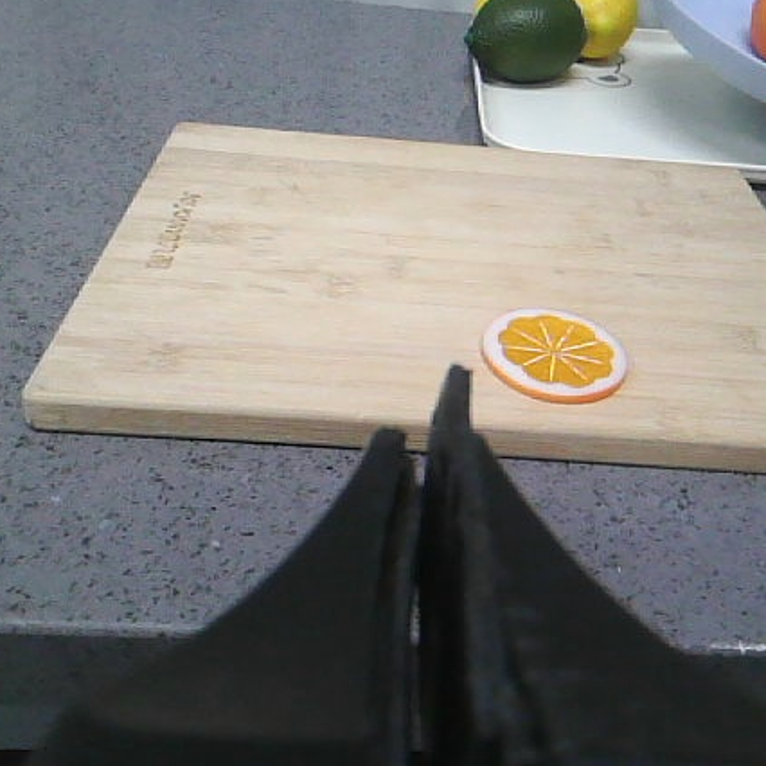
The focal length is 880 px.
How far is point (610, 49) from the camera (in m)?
0.688
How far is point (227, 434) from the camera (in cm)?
32.0
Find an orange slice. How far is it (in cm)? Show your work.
Position in the image: (556, 356)
Edges: (482, 337), (625, 373)
Size in pixels = √((625 − 482)² + (373 − 337)²) = 147 px
True size ≈ 5.8 cm
Distance from the camera = focal length × true size ÷ size in pixels = 880 × 5.8 ÷ 147 = 34.7 cm
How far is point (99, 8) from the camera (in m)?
0.716
